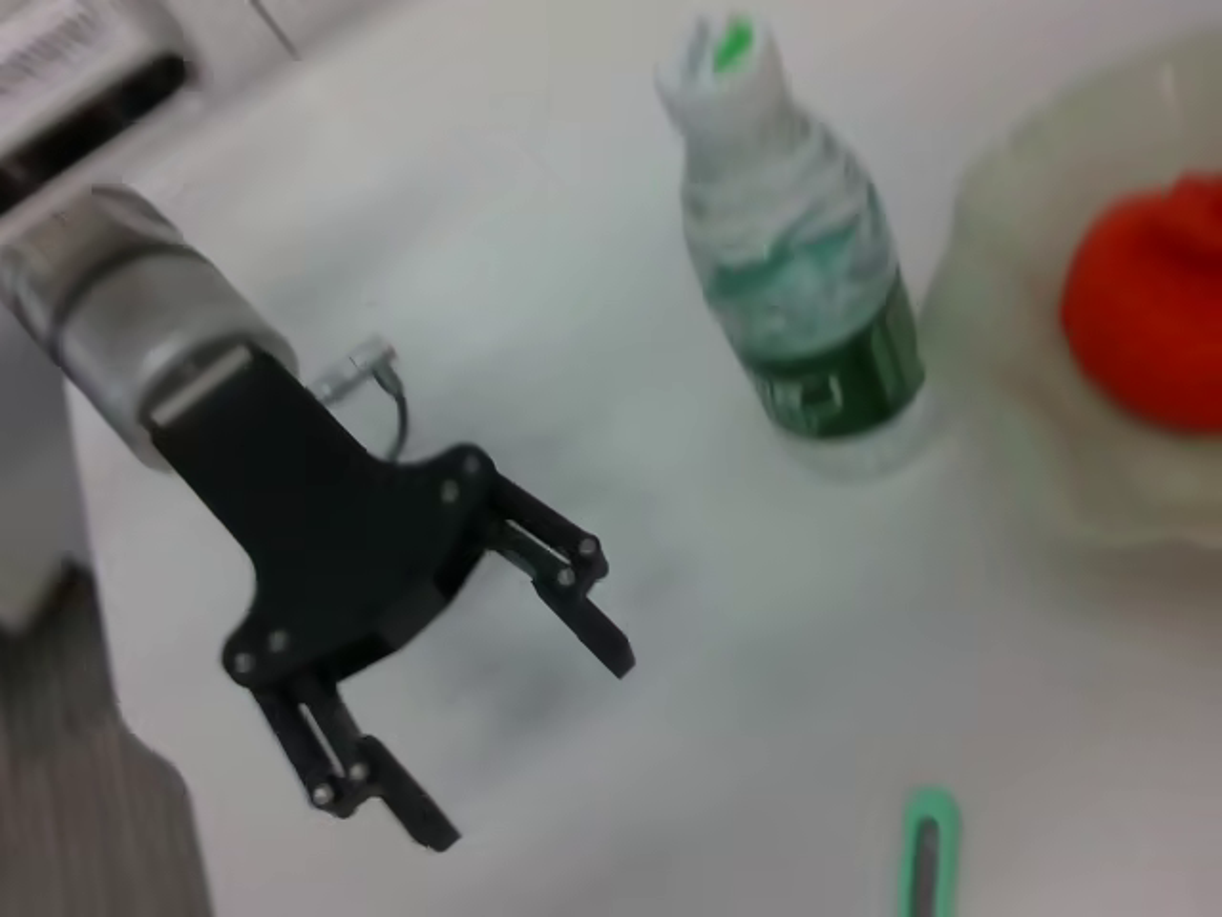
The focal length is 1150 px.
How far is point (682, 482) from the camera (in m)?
0.445
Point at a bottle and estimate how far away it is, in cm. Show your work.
Position in the image: (791, 247)
Endpoints: (700, 276), (883, 215)
Size in pixels = sqrt((883 - 700)^2 + (276 - 215)^2) = 193 px
Actual size: about 5.5 cm
Depth = focal length * actual size / size in pixels = 1150 * 5.5 / 193 = 32.8 cm
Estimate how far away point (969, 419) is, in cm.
41.3
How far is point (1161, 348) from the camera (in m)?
0.352
